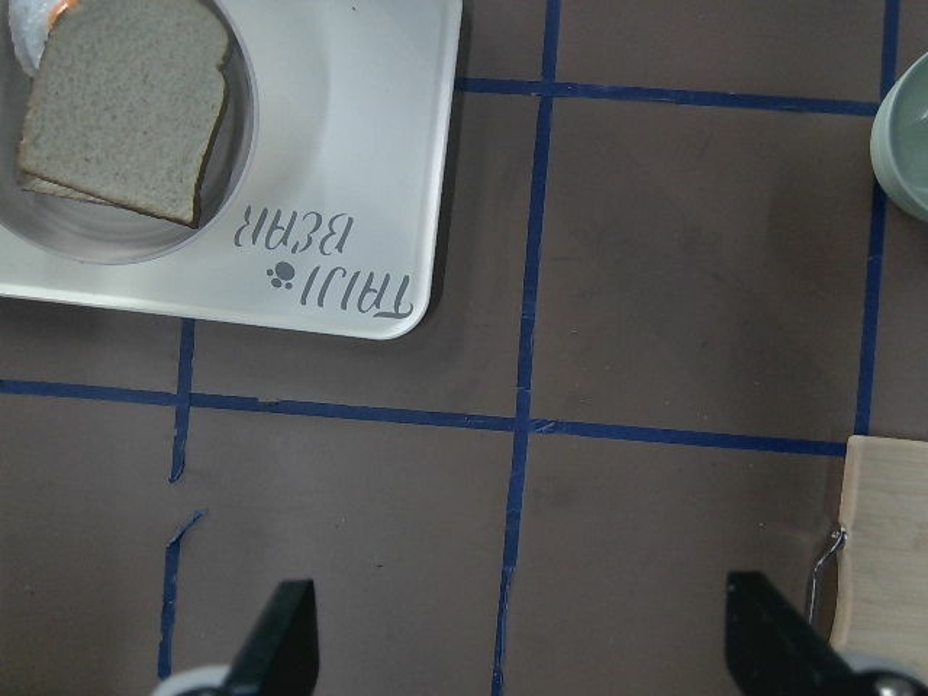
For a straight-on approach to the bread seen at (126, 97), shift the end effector 223 mm left and 189 mm up.
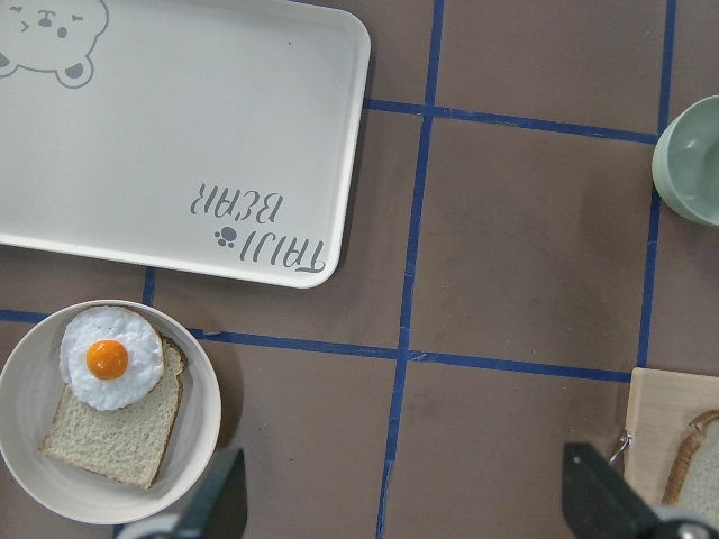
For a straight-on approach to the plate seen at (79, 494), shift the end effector 270 mm left and 175 mm down.
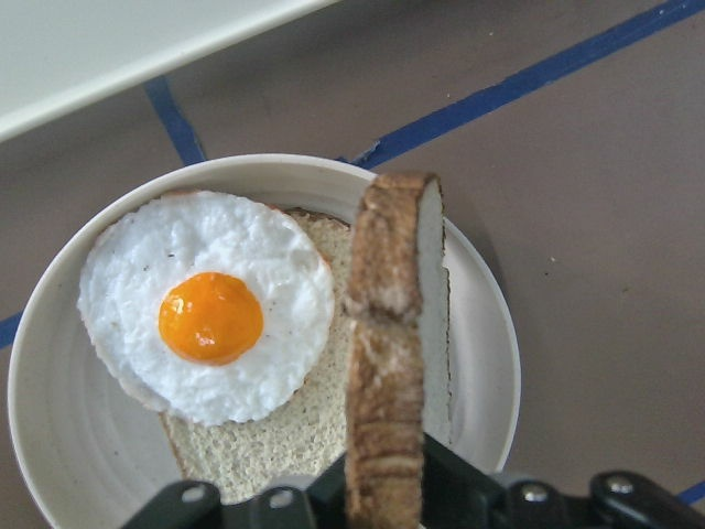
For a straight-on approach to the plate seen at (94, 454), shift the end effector 120 mm left and 24 mm down.
